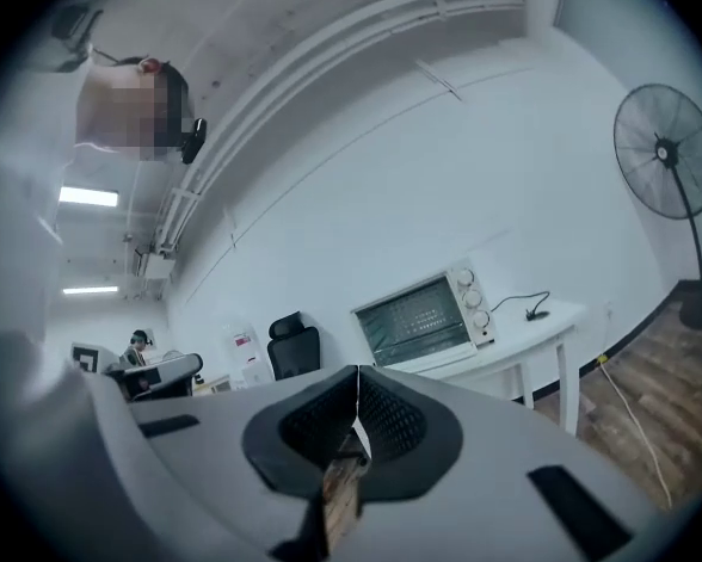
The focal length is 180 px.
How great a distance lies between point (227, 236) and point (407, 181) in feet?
6.95

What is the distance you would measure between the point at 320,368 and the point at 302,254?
0.90 m

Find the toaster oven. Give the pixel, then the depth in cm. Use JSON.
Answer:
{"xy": [418, 317], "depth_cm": 74.0}

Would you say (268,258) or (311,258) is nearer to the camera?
(311,258)

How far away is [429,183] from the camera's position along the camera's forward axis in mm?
975

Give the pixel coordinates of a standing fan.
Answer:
(665, 155)

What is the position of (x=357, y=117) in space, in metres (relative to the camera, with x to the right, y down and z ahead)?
(0.036, -1.344, 1.186)

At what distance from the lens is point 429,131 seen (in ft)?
3.10

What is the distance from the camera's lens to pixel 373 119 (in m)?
1.13

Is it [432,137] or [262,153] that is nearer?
[432,137]

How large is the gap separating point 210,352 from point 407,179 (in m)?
3.44

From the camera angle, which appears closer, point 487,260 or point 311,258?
point 487,260

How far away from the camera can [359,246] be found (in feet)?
3.93

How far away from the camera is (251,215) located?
1.76 metres

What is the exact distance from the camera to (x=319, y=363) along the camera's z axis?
123.8 centimetres

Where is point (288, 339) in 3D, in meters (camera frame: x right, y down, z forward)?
(-0.498, 0.460, 1.356)

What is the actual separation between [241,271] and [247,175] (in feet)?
3.73

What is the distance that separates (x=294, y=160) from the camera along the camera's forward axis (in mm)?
1484

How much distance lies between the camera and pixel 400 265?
3.537 feet
